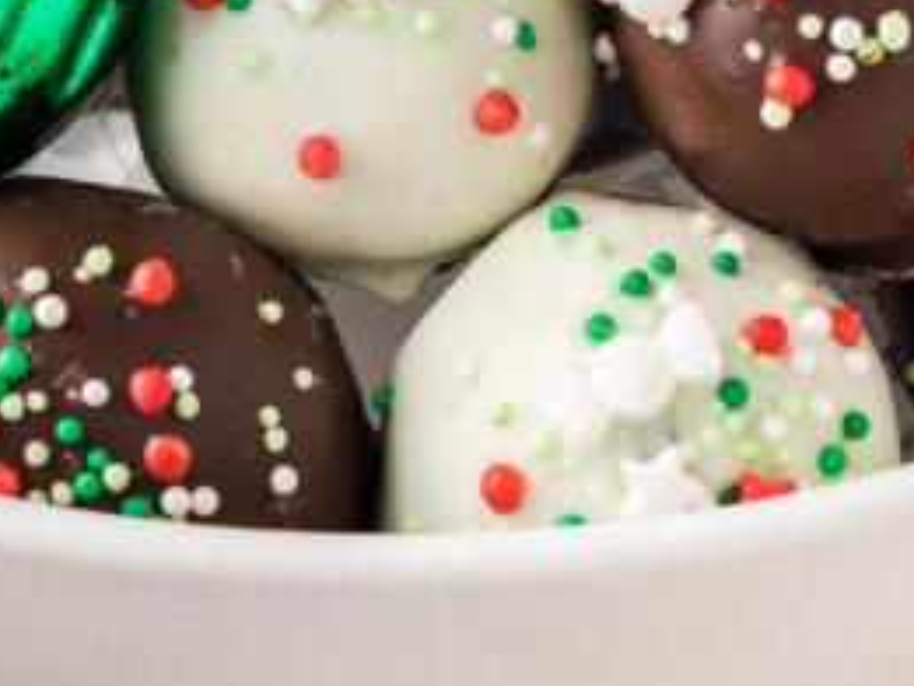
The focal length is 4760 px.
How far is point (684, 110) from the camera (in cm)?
33.1
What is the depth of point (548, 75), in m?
0.34
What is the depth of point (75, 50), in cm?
33.6
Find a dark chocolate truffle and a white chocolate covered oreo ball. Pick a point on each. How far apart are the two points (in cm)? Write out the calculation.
Dark chocolate truffle: at (96, 365), depth ≈ 32.3 cm
White chocolate covered oreo ball: at (628, 376), depth ≈ 32.1 cm
Difference in the image plane ≈ 3.6 cm
Depth difference = 32.3 - 32.1 = 0.2 cm
Total distance = sqrt(difference in the image plane^2 + depth difference^2) = sqrt(3.6^2 + 0.2^2) = 3.6 cm
